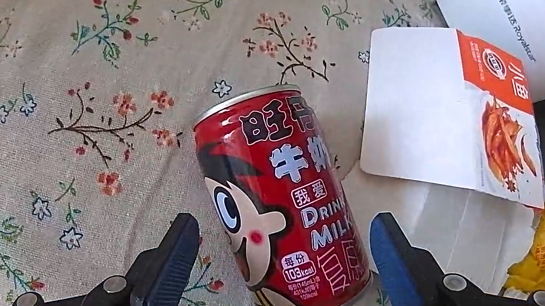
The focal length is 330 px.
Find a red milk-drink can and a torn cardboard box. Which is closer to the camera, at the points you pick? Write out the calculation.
Red milk-drink can: pixel (286, 202), depth ≈ 11.1 cm
Torn cardboard box: pixel (445, 117), depth ≈ 18.3 cm
Comparison: 11.1 < 18.3
Closer to the camera: red milk-drink can
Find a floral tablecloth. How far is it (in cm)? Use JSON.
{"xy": [85, 33], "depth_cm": 13.3}
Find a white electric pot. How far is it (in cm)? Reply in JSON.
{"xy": [525, 1], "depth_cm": 20.1}
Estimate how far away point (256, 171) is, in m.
0.112
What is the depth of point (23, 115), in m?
0.111
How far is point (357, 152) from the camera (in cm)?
19.4
